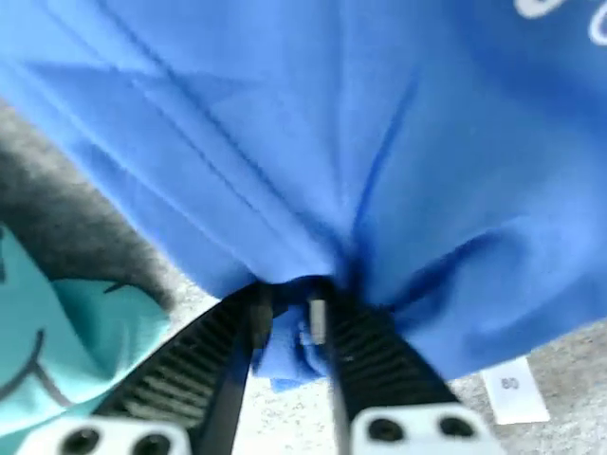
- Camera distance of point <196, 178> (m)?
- 0.101 m
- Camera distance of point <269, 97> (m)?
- 0.094 m
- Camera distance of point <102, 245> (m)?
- 0.111 m
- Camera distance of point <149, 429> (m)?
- 0.072 m
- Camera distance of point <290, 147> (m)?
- 0.100 m
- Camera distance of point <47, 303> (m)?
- 0.094 m
